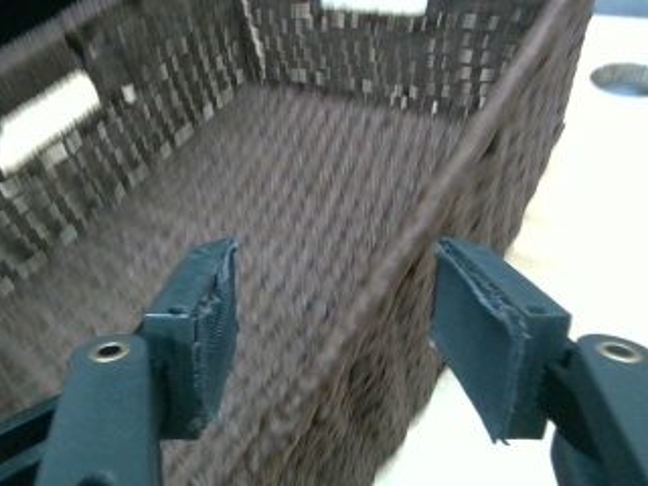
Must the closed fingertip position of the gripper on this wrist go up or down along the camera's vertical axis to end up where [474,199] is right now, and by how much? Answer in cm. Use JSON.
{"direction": "up", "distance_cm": 2.1}

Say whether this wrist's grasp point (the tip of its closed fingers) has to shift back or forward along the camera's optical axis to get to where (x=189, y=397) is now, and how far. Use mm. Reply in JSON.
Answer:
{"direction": "back", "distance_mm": 42}

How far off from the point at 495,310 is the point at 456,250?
0.065ft

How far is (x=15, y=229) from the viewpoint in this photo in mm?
265

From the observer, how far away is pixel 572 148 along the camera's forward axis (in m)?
0.294

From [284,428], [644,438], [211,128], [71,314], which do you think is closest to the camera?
[644,438]

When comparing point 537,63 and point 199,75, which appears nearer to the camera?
point 537,63

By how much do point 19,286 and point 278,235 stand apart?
0.173 m

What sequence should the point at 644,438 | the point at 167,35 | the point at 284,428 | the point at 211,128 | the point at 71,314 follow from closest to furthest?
the point at 644,438
the point at 284,428
the point at 71,314
the point at 167,35
the point at 211,128

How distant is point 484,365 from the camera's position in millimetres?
80

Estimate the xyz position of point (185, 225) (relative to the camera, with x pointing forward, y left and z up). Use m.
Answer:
(0.280, 0.090, 0.011)

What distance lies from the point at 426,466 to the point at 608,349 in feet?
0.479

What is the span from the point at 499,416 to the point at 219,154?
28.4 centimetres

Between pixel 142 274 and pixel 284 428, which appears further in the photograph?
pixel 142 274

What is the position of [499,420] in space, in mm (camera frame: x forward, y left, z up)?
(76, -30, -30)

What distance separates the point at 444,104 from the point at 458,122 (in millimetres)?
16

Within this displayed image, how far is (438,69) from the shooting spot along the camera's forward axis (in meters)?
0.298

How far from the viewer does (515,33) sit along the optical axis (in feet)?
0.867

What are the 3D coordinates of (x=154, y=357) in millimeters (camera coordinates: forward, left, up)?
(69, 27, -18)

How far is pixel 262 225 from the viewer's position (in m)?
0.266

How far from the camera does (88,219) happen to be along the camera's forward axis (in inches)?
11.72

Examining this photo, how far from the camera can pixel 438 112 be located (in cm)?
31.0

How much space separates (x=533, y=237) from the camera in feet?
0.836

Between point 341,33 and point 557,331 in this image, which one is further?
point 341,33

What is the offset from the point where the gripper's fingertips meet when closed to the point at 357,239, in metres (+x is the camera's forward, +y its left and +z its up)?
(0.130, -0.016, 0.008)

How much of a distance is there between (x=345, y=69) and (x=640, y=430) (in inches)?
12.54

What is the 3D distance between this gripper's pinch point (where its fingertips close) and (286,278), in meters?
0.126
